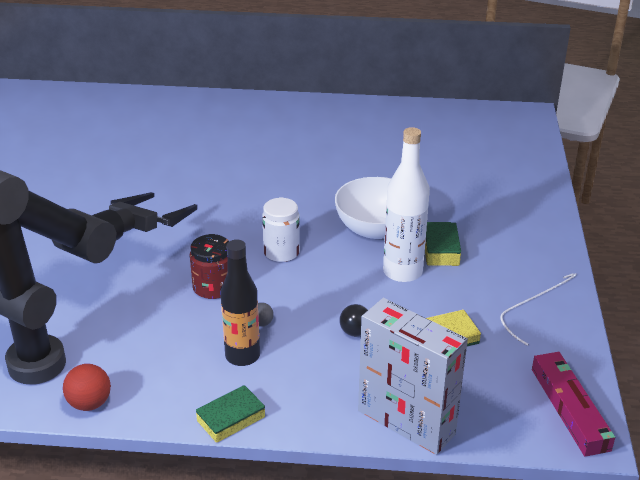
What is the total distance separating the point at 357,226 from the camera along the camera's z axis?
6.088 ft

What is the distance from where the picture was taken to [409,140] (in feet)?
5.409

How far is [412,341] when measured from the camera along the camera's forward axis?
1.368 metres

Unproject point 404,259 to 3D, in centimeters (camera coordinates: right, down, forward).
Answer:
(15.6, 3.6, 176.9)

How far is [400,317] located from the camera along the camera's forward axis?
140.9 centimetres

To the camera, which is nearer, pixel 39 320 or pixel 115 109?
pixel 39 320

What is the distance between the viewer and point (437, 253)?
1822mm

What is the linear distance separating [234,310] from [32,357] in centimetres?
34.2

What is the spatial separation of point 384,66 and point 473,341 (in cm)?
94.1

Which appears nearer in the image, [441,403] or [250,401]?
[441,403]

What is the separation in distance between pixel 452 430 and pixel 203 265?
0.535 metres

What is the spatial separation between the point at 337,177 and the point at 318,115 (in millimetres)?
285

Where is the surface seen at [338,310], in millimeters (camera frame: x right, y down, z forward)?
(33, 128, 1732)

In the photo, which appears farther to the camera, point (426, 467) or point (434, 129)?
point (434, 129)

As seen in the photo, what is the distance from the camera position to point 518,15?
4368 millimetres

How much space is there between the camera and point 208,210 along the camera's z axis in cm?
199.1

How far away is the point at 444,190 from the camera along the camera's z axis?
2056mm
